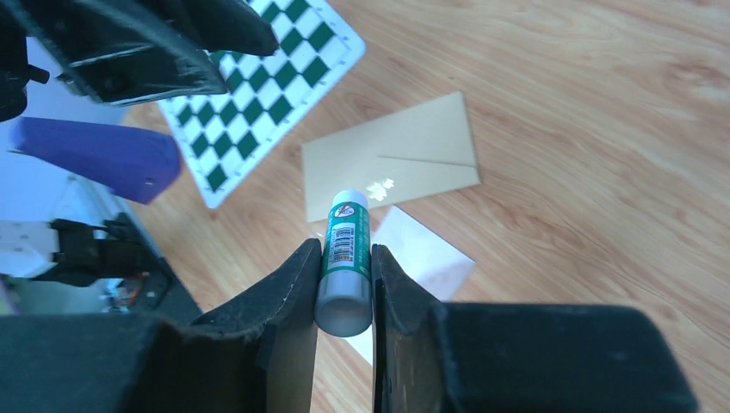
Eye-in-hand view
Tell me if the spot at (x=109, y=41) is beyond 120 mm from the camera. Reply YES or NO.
YES.
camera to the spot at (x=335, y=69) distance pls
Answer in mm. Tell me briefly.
The depth of the spot at (x=335, y=69) is 500 mm.
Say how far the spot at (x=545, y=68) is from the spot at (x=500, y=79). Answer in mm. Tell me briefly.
The 3D distance between the spot at (x=545, y=68) and the spot at (x=500, y=79) comes to 44 mm.
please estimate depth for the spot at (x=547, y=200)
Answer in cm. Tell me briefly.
Seen from the camera, the spot at (x=547, y=200) lies at a depth of 35.7 cm.
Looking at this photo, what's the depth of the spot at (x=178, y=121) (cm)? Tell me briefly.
Seen from the camera, the spot at (x=178, y=121) lies at a depth of 64.1 cm.
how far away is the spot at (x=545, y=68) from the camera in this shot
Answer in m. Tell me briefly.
From the lens, the spot at (x=545, y=68) is about 0.377 m away.
